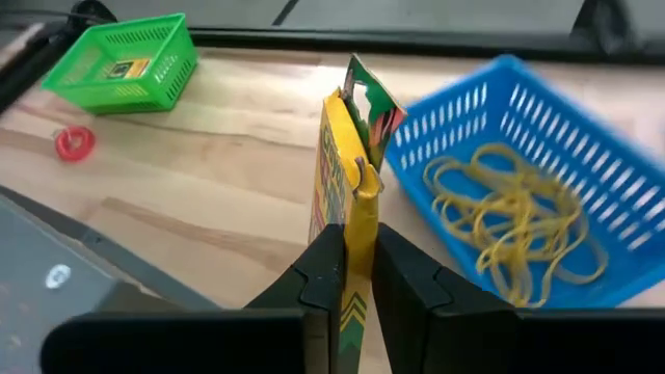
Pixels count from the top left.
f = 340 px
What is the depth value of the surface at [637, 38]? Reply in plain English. Roughly 9.8 inches.
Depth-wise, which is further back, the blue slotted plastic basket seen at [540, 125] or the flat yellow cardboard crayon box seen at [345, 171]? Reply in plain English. It's the blue slotted plastic basket.
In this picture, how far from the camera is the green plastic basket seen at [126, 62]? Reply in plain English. About 16.8 inches from the camera.
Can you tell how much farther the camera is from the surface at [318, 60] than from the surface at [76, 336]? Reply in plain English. It's 13.2 inches farther away.
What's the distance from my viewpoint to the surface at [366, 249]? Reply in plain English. Somewhere near 3.6 inches.
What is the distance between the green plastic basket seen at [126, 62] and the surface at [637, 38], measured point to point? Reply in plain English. About 20.6 inches, straight-line.
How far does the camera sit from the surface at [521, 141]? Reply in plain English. Depth: 9.5 inches.
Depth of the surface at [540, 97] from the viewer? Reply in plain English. Depth: 8.4 inches.
